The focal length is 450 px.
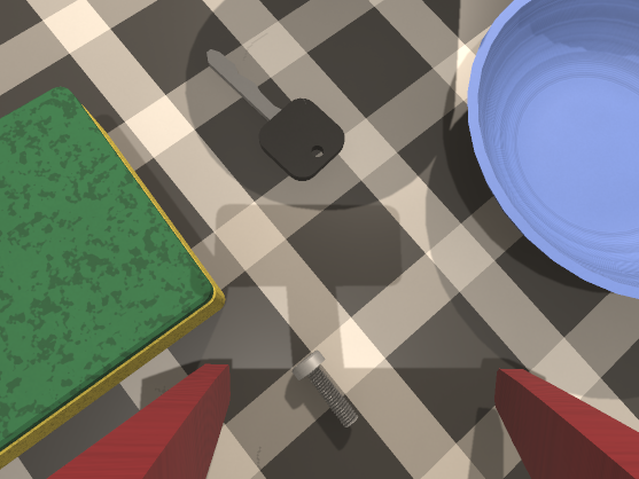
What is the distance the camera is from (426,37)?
0.523 ft

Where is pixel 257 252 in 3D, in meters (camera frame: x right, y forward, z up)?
(-0.019, 0.137, -0.004)

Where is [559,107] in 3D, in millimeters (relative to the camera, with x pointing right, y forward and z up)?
(81, 151, 45)

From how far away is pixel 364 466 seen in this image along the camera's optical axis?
125 millimetres

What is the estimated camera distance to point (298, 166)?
0.14 meters

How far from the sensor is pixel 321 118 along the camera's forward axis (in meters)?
0.15

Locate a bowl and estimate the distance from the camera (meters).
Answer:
(594, 127), 0.150 meters

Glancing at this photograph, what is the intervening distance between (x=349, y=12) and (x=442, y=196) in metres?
0.07

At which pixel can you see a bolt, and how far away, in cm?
(325, 387), 12.3 cm

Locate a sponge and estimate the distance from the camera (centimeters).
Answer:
(59,279), 10.6 centimeters

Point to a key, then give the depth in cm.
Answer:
(287,125), 14.5 cm

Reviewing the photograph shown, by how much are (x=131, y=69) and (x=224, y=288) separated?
0.08 metres

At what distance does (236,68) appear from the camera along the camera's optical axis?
0.15 meters

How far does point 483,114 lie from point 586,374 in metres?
0.09

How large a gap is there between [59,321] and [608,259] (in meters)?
0.15

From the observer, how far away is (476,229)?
5.64 inches

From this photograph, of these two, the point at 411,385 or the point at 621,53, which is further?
the point at 621,53

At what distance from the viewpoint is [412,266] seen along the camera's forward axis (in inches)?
5.48

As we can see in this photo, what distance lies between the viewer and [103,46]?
151 millimetres
